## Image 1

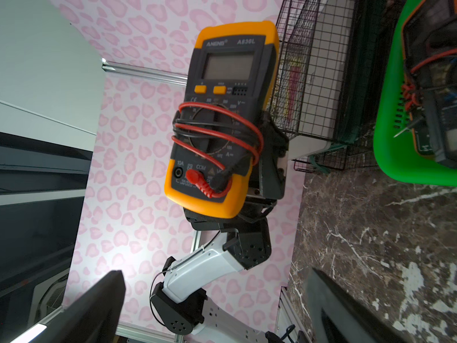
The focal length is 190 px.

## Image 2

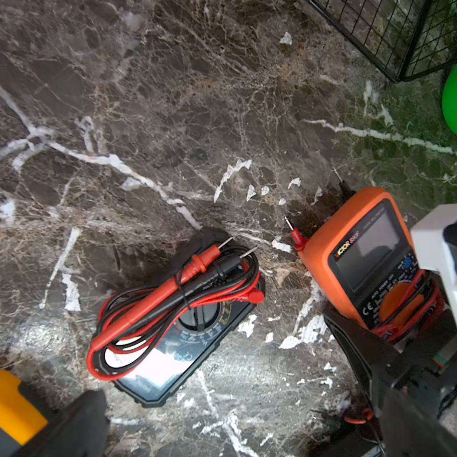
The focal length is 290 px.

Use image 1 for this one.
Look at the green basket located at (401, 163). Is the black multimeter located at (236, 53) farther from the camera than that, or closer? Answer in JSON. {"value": "closer"}
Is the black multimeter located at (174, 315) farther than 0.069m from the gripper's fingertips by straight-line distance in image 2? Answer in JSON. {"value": true}
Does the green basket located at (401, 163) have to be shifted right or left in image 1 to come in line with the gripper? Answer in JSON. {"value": "left"}
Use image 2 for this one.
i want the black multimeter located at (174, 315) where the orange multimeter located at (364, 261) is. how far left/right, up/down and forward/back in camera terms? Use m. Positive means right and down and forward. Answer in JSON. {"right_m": 0.135, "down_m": -0.028, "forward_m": 0.045}
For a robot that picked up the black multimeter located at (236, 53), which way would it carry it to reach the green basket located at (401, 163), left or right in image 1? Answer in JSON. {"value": "right"}
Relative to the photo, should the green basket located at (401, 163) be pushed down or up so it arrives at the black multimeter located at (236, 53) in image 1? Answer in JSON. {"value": "up"}
